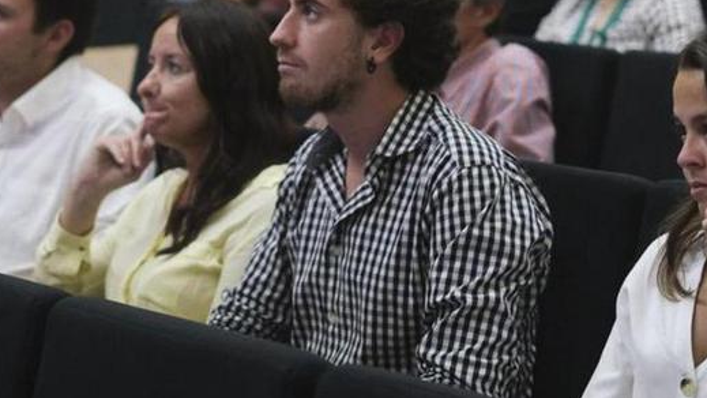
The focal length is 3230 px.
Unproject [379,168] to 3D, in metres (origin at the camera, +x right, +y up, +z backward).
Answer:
(0.02, 0.03, -3.07)

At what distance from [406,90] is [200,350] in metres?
0.86

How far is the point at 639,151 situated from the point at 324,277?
50.3 inches

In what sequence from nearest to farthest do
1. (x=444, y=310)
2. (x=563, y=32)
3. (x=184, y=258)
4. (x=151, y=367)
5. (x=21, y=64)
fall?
(x=151, y=367) < (x=444, y=310) < (x=184, y=258) < (x=21, y=64) < (x=563, y=32)

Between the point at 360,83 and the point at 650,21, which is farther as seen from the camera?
the point at 650,21

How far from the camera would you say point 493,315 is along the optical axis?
289 centimetres

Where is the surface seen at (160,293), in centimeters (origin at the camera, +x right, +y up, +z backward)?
(-21, -10, -356)

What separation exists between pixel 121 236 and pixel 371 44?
0.75 meters

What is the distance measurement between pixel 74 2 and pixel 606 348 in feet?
6.22

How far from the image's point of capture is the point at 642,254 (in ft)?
9.80

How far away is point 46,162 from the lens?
4316 millimetres

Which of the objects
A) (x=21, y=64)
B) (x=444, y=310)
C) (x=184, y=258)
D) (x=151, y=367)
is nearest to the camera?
(x=151, y=367)

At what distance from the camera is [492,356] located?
2870 mm

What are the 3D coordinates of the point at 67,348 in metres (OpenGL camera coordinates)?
(-0.22, -0.12, -2.50)

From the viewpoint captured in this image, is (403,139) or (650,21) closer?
(403,139)

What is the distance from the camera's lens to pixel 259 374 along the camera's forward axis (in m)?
2.26

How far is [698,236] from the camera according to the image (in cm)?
266

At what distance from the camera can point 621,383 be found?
2.71 metres

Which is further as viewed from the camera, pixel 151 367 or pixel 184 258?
pixel 184 258

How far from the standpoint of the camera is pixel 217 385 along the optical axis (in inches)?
91.0

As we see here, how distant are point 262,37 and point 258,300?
0.57 metres

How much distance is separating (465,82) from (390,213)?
1.39 m

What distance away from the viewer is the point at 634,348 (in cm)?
266
